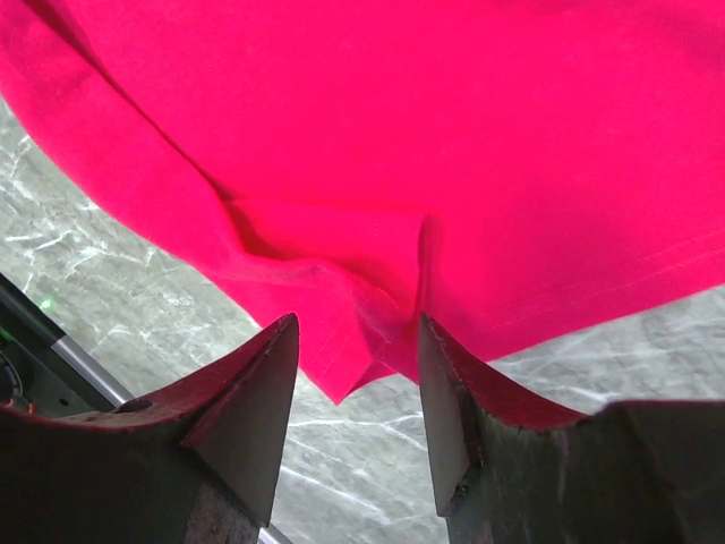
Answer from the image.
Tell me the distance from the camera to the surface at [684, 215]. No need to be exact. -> About 143 millimetres from the camera.
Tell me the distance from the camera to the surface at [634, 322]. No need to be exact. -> About 169 millimetres from the camera.
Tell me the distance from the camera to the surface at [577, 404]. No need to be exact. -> About 195 millimetres from the camera.
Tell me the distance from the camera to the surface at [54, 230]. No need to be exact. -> About 208 millimetres from the camera.
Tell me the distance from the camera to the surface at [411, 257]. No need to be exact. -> About 166 millimetres from the camera.
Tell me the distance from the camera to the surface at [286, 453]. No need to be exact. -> About 259 millimetres from the camera.
